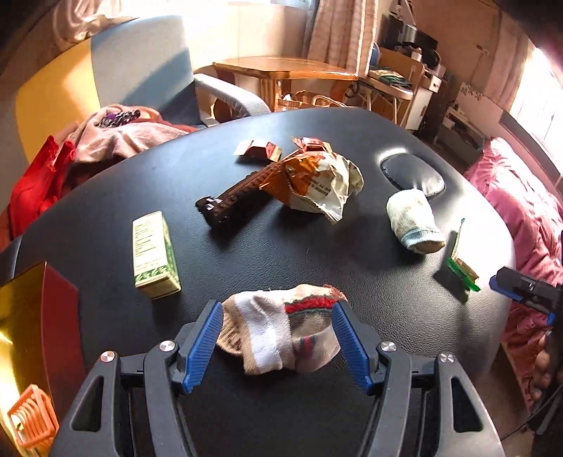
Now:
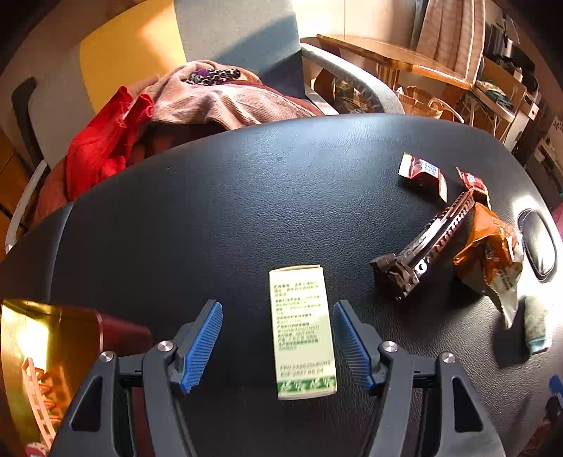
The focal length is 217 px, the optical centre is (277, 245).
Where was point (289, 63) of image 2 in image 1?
[184, 95]
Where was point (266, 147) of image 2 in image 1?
[147, 162]
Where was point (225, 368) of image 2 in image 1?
[119, 295]
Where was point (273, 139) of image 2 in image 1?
[152, 155]
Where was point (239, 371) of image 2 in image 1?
[126, 295]
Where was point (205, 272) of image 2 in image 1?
[108, 242]
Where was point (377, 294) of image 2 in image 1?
[211, 228]
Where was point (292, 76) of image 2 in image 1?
[188, 106]
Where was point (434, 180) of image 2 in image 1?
[263, 149]
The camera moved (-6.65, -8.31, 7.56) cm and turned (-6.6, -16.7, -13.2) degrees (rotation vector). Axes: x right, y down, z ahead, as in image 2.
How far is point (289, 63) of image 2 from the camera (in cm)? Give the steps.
Match in image 1: (184, 95)
Lens distortion: too large to triangulate
Depth ≈ 52.8 cm
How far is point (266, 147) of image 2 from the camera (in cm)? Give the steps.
Match in image 1: (147, 162)
Lens distortion: too large to triangulate
Depth ≈ 21.3 cm
